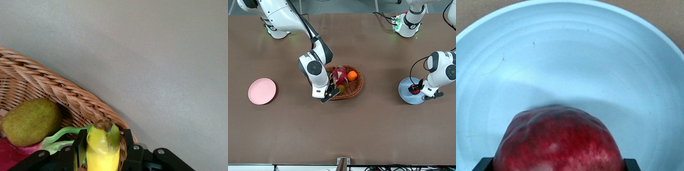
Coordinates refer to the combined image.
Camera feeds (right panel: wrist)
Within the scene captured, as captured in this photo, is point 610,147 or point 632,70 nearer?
point 610,147

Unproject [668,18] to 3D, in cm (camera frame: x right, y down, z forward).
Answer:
(6.8, -4.6, 17.6)

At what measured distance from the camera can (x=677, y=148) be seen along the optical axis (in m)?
0.186

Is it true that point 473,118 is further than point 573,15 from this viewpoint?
Yes

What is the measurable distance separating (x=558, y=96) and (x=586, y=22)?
0.056 metres

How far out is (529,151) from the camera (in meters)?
0.124

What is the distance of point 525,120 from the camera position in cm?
15.3

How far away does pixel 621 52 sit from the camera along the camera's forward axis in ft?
0.569

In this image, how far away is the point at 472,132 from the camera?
0.191 meters

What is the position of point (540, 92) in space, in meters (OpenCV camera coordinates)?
(-0.021, 0.005, 0.185)

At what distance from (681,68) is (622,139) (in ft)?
0.226

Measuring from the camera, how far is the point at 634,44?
0.548 feet

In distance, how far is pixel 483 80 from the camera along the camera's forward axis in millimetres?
180

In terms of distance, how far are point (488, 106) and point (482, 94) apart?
10mm

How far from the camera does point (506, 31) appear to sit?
0.536 feet

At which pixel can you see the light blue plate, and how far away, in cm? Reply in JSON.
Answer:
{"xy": [559, 50], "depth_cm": 17.6}
